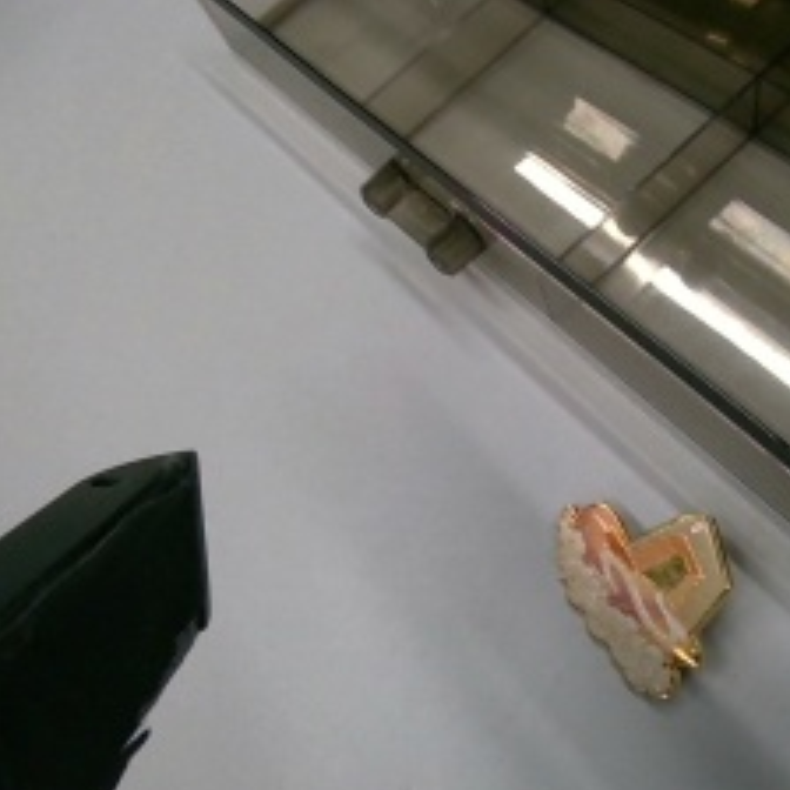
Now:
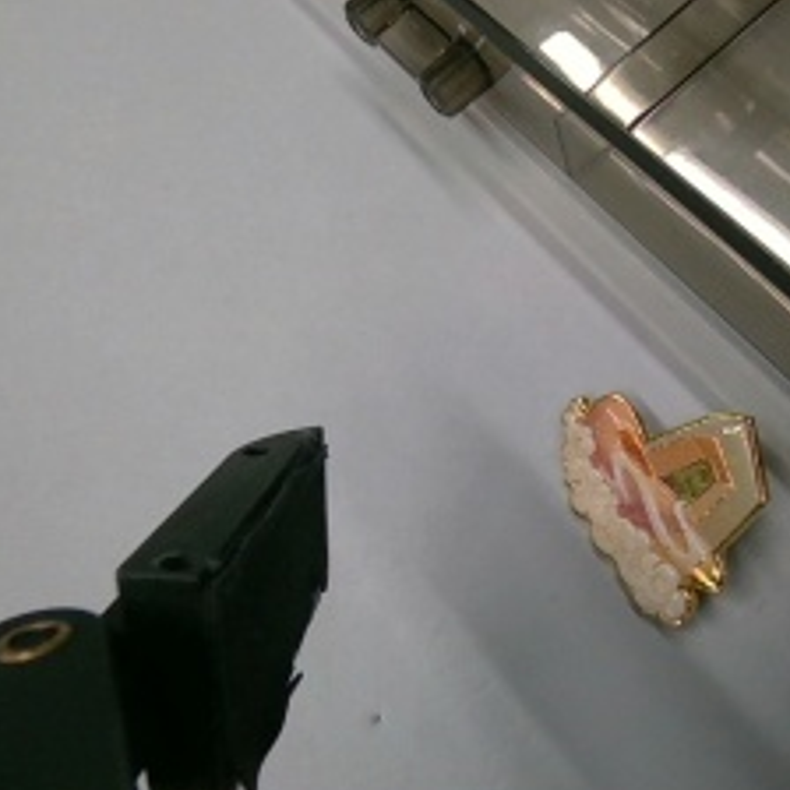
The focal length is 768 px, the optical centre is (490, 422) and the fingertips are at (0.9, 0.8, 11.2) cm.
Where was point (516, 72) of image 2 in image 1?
[502, 240]
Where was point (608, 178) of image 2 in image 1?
[583, 322]
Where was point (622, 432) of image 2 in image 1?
[608, 534]
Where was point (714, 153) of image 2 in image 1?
[666, 302]
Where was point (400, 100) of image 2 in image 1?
[408, 261]
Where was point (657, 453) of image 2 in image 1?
[638, 550]
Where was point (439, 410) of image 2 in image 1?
[448, 522]
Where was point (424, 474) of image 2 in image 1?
[439, 577]
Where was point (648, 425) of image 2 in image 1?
[630, 527]
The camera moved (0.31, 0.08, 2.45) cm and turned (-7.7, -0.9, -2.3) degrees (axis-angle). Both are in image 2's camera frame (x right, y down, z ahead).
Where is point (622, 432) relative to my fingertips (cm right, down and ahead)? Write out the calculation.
In image 1: (608, 534)
Lens distortion: small
Corrected for the turn = (608, 534) rotated by (7.7, 0.9, 2.3) degrees = (617, 435)
Shift in x = 617 − 622 = -5 px, too small to triangulate
Estimated depth ≈ 12.2 cm
Right of the camera = (x − centre x) × depth ÷ focal length = (622 − 490) × 12.2 ÷ 768 = 2.1 cm
Down from the camera = (y − centre y) × depth ÷ focal length = (432 − 422) × 12.2 ÷ 768 = 0.2 cm
Offset = (right, down, depth) − fingertips = (2.1, 0.2, 12.2) − (0.9, 0.8, 11.2) = (1.2, -0.6, 1.0) cm
Would closing now pinch that exact spot? maybe
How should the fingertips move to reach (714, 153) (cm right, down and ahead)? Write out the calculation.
In image 1: (666, 302)
Lens distortion: small
Corrected for the turn = (666, 302) rotated by (7.7, 0.9, 2.3) degrees = (691, 200)
Shift in y = 200 − 153 = 47 px
Pixels from centre = 200 − 422 = -222 px
Depth = (focal length × move down − pixels from centre × move ahead) ÷ shift = (768 × 0.08 − (-222) × 2.45) ÷ 47 = (61.44 − (-543.9)) ÷ 47 = 605.34 ÷ 47 = 12.9 cm
Right of the camera = (x − centre x) × depth ÷ focal length = (714 − 490) × 12.9 ÷ 768 = 3.8 cm
Down from the camera = (y − centre y) × depth ÷ focal length = (153 − 422) × 12.9 ÷ 768 = -4.5 cm
Offset = (right, down, depth) − fingertips = (3.8, -4.5, 12.9) − (0.9, 0.8, 11.2) = (2.9, -5.3, 1.7) cm
Would closing now pinch that exact spot? no
